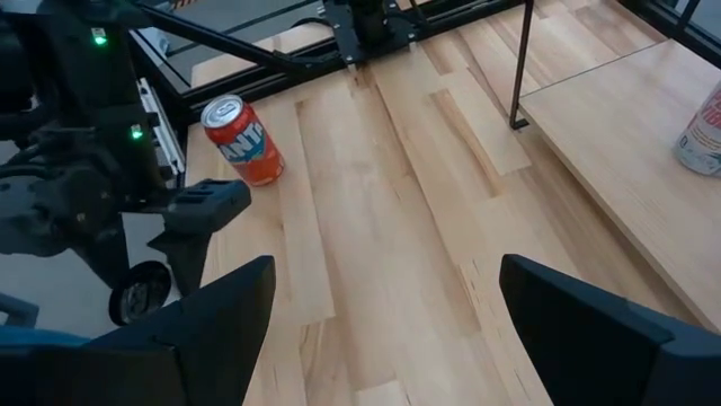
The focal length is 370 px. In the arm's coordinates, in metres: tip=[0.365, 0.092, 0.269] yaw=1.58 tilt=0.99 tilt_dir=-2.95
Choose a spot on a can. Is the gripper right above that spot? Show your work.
Can: at (237, 131)
Where the gripper would land: (450, 396)
Error right in the picture ≈ -0.206 m
Error up in the picture ≈ 0.275 m
Picture right, in the arm's axes = (cos(yaw), sin(yaw)) = (cos(1.58), sin(1.58)) = (-0.009, 1.000)
Picture up, in the arm's axes = (-sin(yaw), cos(yaw)) = (-1.000, -0.009)
Move = error right × picture right + error up × picture up = -0.206 × (-0.009, 1.000) + 0.275 × (-1.000, -0.009) = (-0.273, -0.208) m
New position = tip + move = (0.365, 0.092) + (-0.273, -0.208) = (0.092, -0.116) m
Length of the move = √((-0.273)² + (-0.208)²) = 0.343 m
Lined up (within 0.02 m)? 0.343 ≥ 0.02, so no
